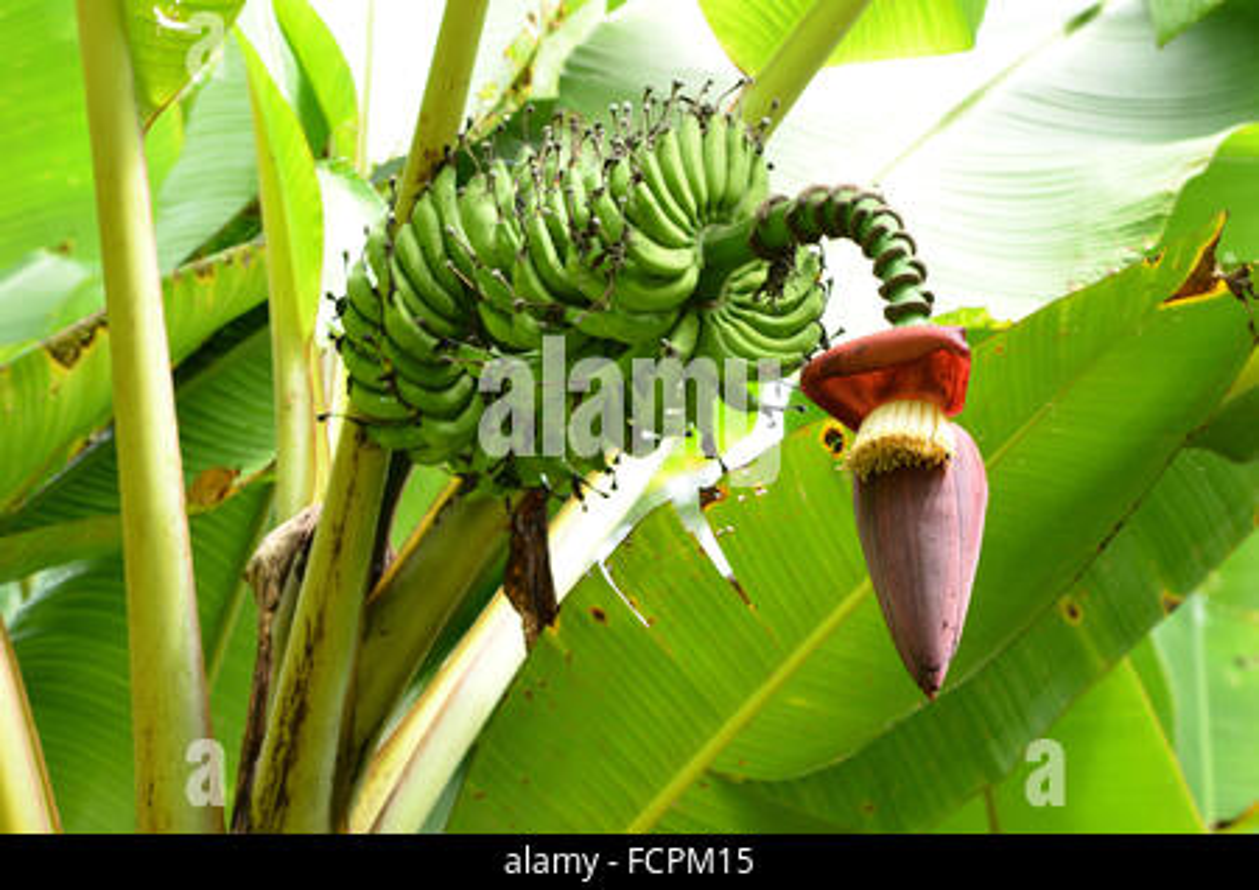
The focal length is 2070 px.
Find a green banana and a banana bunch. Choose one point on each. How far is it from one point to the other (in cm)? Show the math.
Green banana: at (423, 275), depth ≈ 230.4 cm
Banana bunch: at (569, 281), depth ≈ 218.2 cm
Gap across the image ≈ 16.6 cm
Depth gap = 230.4 - 218.2 = 12.2 cm
Distance = sqrt(gap across the image^2 + depth gap^2) = sqrt(16.6^2 + 12.2^2) = 20.6 cm
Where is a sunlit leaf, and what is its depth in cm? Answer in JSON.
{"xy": [818, 580], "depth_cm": 268.0}
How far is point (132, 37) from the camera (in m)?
2.608
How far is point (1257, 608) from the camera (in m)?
3.697
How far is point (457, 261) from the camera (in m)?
2.295
